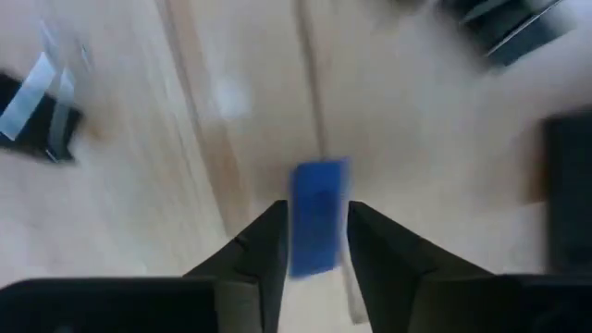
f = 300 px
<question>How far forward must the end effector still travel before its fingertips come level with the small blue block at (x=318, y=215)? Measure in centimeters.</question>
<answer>Looks like 0.6 cm.</answer>
